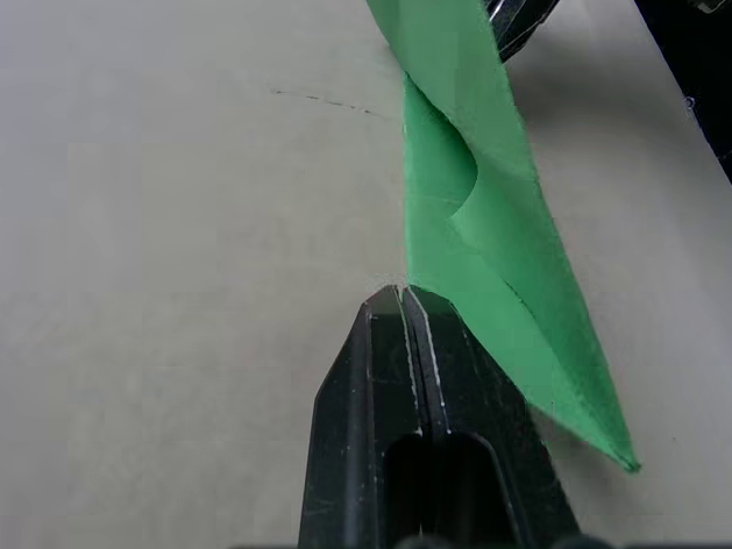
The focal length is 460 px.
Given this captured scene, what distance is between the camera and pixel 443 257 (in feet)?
0.395

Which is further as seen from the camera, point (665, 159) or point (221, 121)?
point (665, 159)

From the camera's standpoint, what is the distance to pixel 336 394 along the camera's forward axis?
2.68 inches

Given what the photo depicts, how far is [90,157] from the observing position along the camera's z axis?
105 millimetres

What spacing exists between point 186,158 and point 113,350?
0.052 meters

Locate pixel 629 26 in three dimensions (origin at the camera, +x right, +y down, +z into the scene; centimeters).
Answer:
(15.4, -14.5, 26.3)

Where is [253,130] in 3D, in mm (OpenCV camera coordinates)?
(-31, -40, 126)

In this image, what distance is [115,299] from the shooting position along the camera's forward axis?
8.9 centimetres

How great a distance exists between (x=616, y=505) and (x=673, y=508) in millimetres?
16

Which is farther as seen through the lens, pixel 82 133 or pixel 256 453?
pixel 82 133

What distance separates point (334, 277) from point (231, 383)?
0.112 feet

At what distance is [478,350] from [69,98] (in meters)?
0.115

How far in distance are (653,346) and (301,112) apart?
0.123m

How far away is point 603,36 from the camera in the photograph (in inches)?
9.55

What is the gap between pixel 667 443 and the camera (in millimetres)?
111

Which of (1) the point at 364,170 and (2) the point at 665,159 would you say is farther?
(2) the point at 665,159

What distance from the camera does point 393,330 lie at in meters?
0.077

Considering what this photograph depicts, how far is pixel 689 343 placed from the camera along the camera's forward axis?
135 millimetres

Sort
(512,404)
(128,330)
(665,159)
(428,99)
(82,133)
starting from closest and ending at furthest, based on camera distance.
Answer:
1. (512,404)
2. (128,330)
3. (82,133)
4. (428,99)
5. (665,159)

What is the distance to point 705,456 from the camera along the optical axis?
0.113 metres

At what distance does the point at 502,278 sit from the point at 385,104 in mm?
73

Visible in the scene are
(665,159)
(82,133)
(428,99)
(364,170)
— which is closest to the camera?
(82,133)

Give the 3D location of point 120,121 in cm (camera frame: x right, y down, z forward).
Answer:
(-6.2, -3.8, 11.3)
